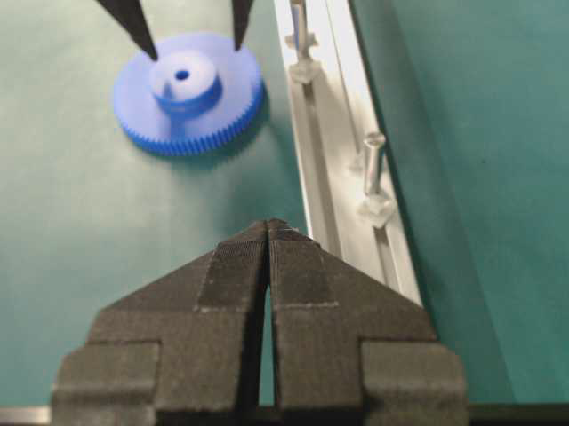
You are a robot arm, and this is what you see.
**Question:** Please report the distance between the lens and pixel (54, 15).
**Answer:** It's about 0.541 meters away.

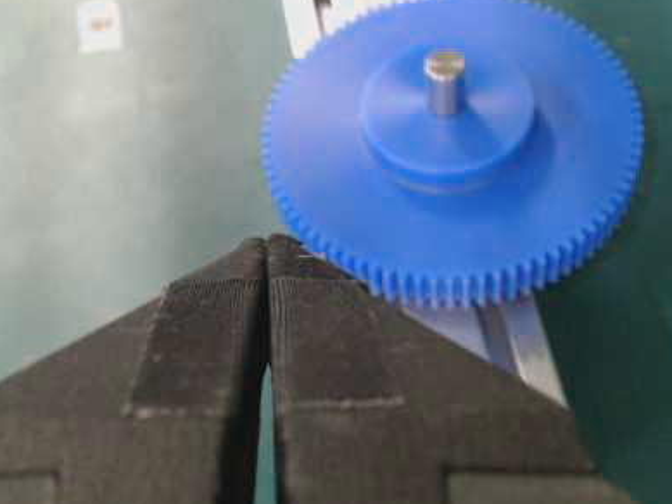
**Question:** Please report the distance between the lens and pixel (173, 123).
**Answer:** It's about 0.439 meters away.

